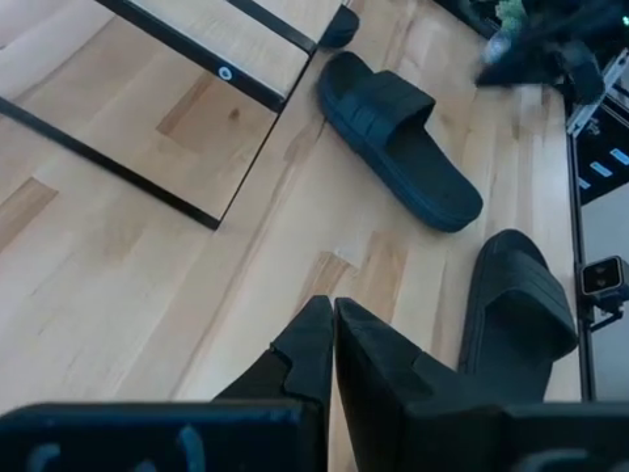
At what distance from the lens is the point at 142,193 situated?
0.31 meters

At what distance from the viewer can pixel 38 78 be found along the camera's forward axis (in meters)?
0.31

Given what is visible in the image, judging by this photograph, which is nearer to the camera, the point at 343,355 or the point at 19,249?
the point at 343,355

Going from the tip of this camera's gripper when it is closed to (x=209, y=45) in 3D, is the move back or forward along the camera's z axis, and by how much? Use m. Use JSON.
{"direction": "forward", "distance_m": 0.114}

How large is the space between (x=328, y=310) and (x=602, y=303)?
0.51 metres

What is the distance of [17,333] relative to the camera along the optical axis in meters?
0.25

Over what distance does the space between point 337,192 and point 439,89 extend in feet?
0.76

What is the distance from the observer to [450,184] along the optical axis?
0.44 meters

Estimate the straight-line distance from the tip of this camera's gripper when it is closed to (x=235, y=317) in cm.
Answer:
21.2

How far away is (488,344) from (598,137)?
662 mm

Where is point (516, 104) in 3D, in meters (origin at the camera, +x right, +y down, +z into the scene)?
(0.275, -0.179, 0.590)

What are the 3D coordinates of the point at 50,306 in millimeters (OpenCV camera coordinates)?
(-168, 44, 259)

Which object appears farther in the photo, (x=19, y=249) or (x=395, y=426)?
(x=19, y=249)

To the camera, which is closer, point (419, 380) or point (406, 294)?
point (419, 380)

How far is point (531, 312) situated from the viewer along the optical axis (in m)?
0.40

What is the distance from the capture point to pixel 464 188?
0.45 m

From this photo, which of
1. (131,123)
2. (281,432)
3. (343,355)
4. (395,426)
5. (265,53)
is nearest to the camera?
(281,432)

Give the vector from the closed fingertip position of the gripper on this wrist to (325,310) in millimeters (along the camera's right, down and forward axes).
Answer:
(-2, -3, -13)

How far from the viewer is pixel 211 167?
34.9cm

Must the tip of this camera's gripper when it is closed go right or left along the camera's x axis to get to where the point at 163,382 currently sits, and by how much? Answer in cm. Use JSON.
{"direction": "left", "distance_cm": 10.4}

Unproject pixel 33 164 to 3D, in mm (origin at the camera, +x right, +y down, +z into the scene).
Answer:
(-198, -50, 288)

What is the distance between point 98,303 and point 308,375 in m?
0.25

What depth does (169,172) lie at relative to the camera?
33.0 centimetres

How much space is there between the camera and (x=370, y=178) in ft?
1.38

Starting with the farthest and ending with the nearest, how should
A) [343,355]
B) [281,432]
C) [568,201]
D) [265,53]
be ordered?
1. [568,201]
2. [265,53]
3. [343,355]
4. [281,432]

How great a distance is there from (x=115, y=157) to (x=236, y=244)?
113 millimetres

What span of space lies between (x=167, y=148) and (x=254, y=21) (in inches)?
5.93
